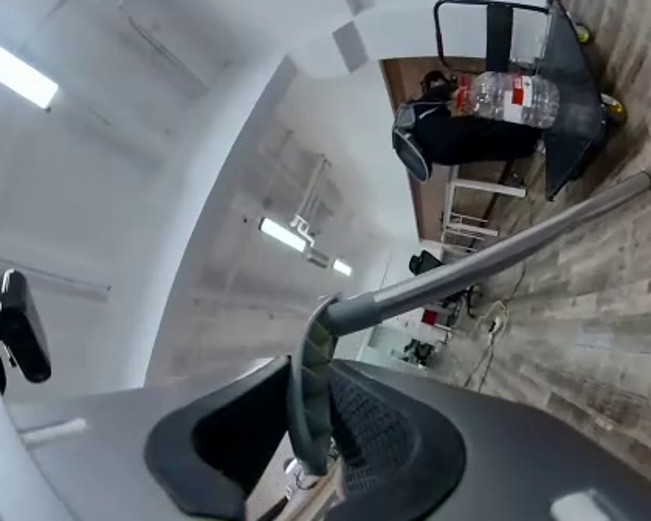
Operator: Who's farther from the camera here, the spot at pixel 113,86 or the spot at pixel 349,96?
A: the spot at pixel 113,86
B: the spot at pixel 349,96
Robot: B
Operator: Which is farther away in this picture, the spot at pixel 419,224 or the spot at pixel 127,217?
A: the spot at pixel 419,224
B: the spot at pixel 127,217
Robot: A
Operator: Where along the depth axis is the spot at pixel 157,76, counting from the camera?
A: 3.5 metres
B: 6.2 metres
C: 2.0 metres
Robot: B
Operator: How far off is the spot at pixel 295,151 from whoever took this picture?
A: 8.4 metres
B: 13.7 metres
Robot: B
Operator: Between the spot at pixel 349,96 and the spot at pixel 113,86, what's the distance?
A: 9.4 metres
B: 19.8 metres
Robot: A
